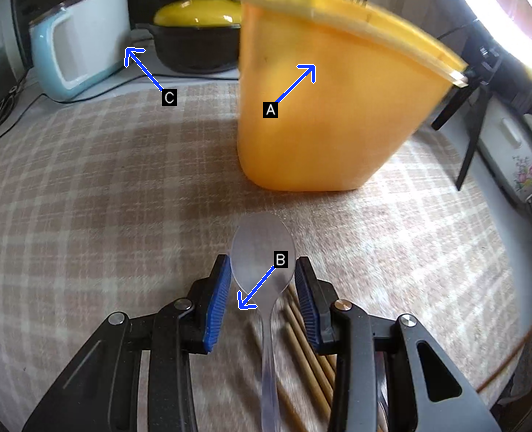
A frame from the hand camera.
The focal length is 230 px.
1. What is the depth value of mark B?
0.131 m.
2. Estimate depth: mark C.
0.226 m.
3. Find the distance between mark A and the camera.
0.076 m.
